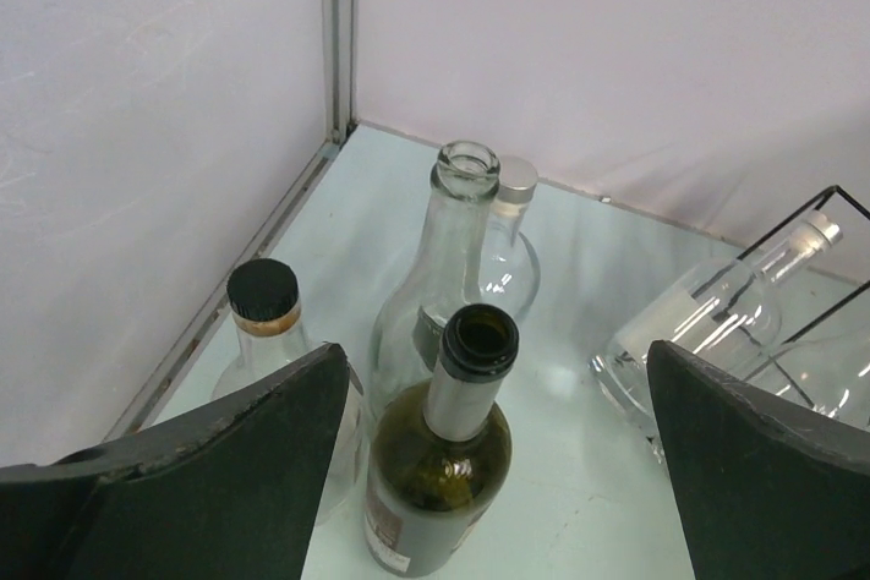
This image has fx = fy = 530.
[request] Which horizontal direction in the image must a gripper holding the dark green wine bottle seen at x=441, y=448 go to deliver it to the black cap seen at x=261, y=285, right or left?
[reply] left
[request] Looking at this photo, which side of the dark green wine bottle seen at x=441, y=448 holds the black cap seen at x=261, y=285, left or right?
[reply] left
